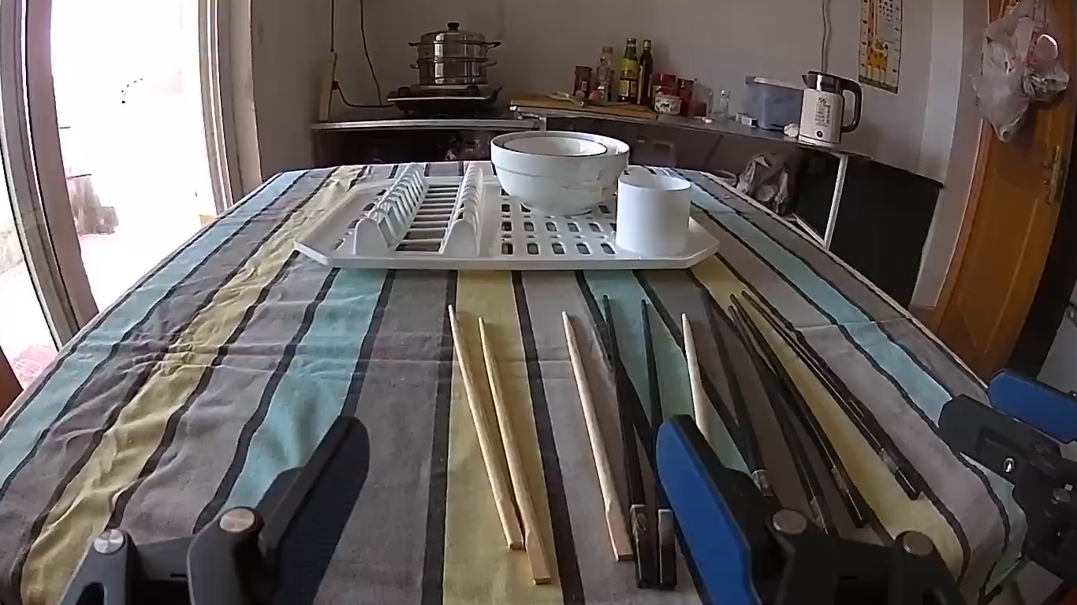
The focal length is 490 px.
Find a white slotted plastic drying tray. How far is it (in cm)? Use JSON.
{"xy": [409, 220], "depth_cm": 49.1}
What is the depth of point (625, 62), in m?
1.581
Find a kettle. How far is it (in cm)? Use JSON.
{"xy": [825, 92], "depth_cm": 116.4}
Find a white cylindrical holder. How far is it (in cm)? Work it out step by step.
Position in the image: (655, 205)
Opposite edges: (617, 211), (689, 215)
Size in pixels = sqrt((689 - 617)^2 + (215 - 211)^2) = 72 px
True size: about 6.3 cm
Distance = focal length * true size / size in pixels = 490 * 6.3 / 72 = 42.9 cm
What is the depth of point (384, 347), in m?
0.294
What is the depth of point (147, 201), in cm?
201.5
